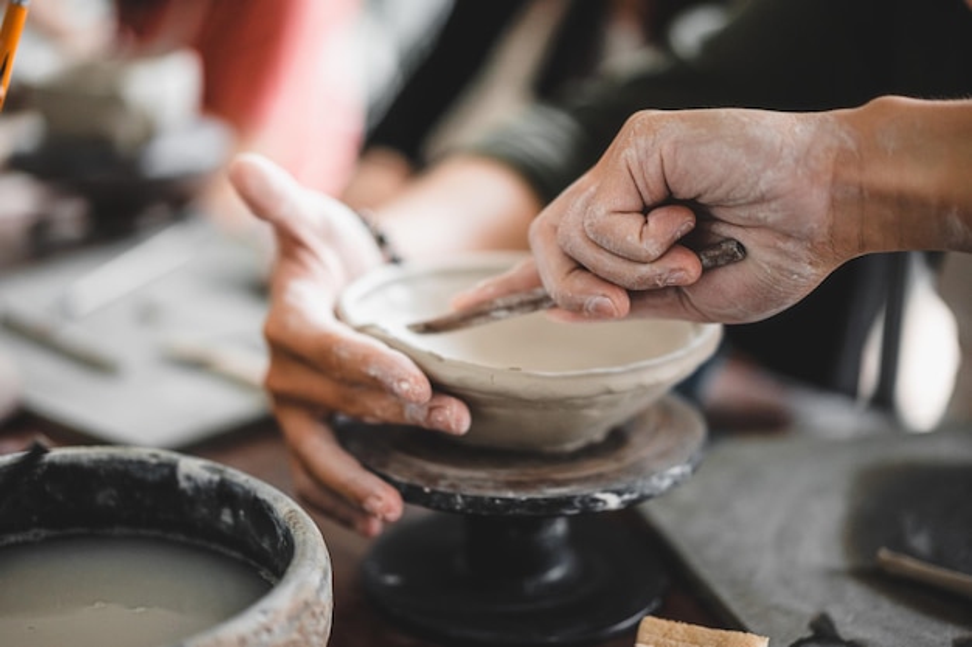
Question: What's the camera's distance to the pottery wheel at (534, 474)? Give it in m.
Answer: 0.709 m

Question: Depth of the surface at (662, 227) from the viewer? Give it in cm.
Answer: 67.8 cm

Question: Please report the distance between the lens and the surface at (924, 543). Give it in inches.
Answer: 30.1 in

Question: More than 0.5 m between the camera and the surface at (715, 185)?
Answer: yes

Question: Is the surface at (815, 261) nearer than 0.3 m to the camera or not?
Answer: no

